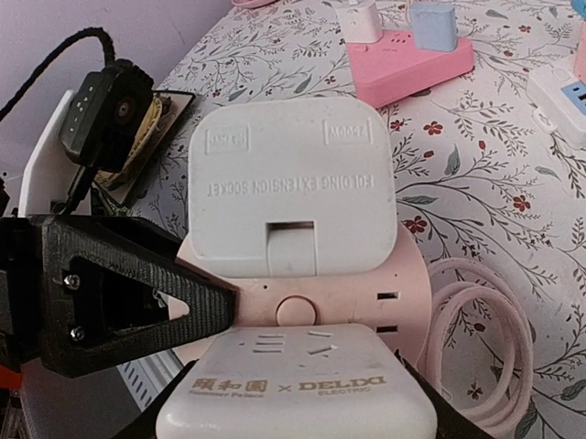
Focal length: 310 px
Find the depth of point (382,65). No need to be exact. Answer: Around 26 centimeters
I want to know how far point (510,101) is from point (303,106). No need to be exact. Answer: Around 25 centimeters
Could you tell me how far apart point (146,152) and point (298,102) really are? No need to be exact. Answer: Around 42 centimeters
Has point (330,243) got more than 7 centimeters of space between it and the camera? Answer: Yes
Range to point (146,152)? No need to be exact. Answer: Around 44 centimeters
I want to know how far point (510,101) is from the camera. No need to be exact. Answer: Around 23 centimeters
